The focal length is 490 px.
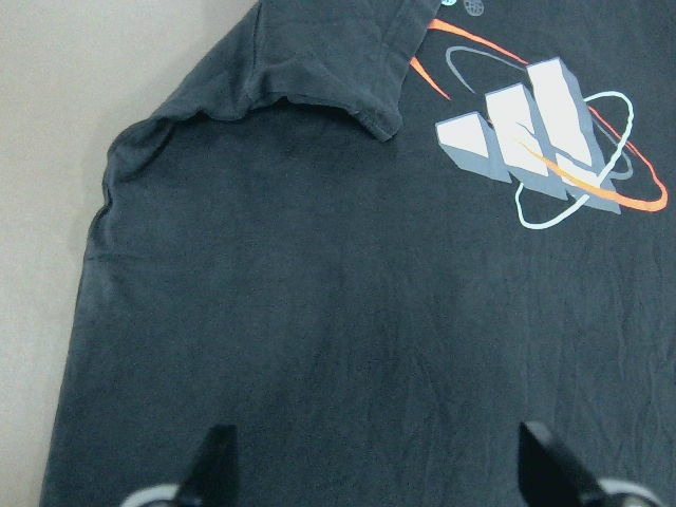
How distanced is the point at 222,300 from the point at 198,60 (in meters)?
0.135

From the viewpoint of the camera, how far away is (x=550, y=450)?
0.389 feet

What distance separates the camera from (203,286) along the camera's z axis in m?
0.251

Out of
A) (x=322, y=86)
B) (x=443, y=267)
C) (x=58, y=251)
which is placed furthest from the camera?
(x=443, y=267)

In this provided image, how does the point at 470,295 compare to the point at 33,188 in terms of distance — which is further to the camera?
the point at 470,295

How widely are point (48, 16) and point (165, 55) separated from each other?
0.059 metres

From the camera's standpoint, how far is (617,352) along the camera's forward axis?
0.348m

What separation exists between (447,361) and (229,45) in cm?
22.0

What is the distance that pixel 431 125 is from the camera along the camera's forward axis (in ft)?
1.074

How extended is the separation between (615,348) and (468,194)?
0.506ft

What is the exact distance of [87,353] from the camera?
225 mm

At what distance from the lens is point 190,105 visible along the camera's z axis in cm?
25.2

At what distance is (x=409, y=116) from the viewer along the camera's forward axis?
32.2 cm

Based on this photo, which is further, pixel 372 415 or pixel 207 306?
pixel 372 415

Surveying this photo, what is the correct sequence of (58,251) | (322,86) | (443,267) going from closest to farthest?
1. (58,251)
2. (322,86)
3. (443,267)

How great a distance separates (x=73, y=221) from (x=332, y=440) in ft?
0.562

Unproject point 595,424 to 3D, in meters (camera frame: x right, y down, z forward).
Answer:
(0.173, 0.113, 0.331)

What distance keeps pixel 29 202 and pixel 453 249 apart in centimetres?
23.5

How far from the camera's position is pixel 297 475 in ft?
0.824

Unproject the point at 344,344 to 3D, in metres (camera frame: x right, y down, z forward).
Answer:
(0.004, 0.049, 0.272)

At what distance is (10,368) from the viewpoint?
21.6 cm

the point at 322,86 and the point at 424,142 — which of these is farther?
the point at 424,142

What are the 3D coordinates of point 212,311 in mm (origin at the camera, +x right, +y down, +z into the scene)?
(-64, 28, 250)
